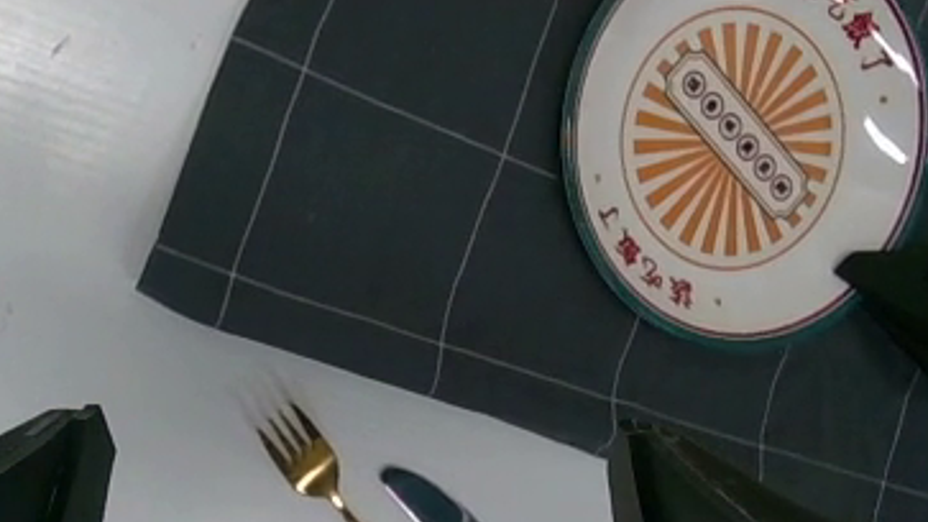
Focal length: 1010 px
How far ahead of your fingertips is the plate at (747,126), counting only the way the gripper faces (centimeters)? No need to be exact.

30 centimeters

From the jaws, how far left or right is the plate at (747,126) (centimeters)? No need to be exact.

18 centimeters to the right

